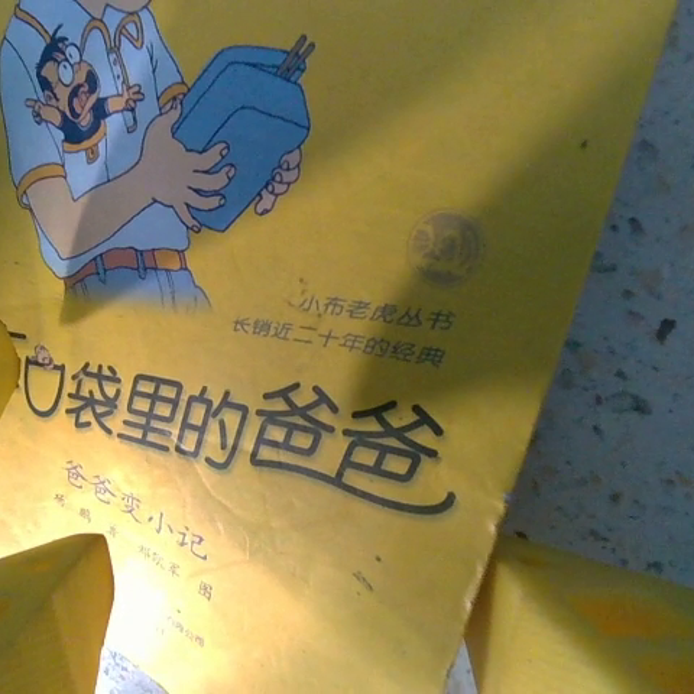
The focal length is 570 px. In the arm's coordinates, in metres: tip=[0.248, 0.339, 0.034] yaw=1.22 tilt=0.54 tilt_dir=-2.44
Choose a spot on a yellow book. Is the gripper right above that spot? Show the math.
Yellow book: pixel (279, 239)
Where the gripper would land: (297, 546)
Gap right in the picture ~ -0.003 m
Gap up in the picture ~ 0.052 m
Picture right, in the arm's axes = (cos(yaw), sin(yaw)) = (cos(1.22), sin(1.22)) = (0.344, 0.939)
Picture up, in the arm's axes = (-sin(yaw), cos(yaw)) = (-0.939, 0.344)
Move = gap right * picture right + gap up * picture up = -0.003 * (0.344, 0.939) + 0.052 * (-0.939, 0.344) = (-0.050, 0.015) m
Target = tip + move = (0.248, 0.339) + (-0.050, 0.015) = (0.198, 0.354) m
Length of the move = sqrt((-0.050)**2 + 0.015**2) = 0.052 m
Lined up (within 0.02 m)? 0.052 >= 0.02, so no
